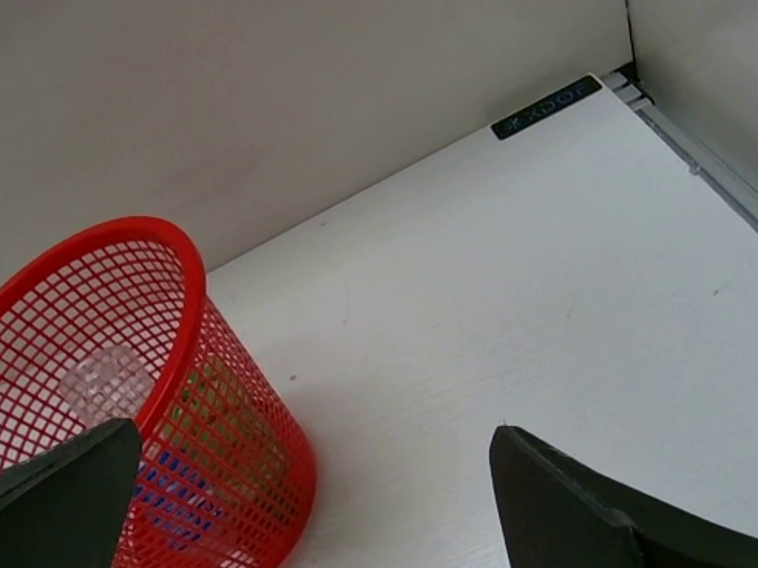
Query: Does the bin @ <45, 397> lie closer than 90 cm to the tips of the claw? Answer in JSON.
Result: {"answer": true}
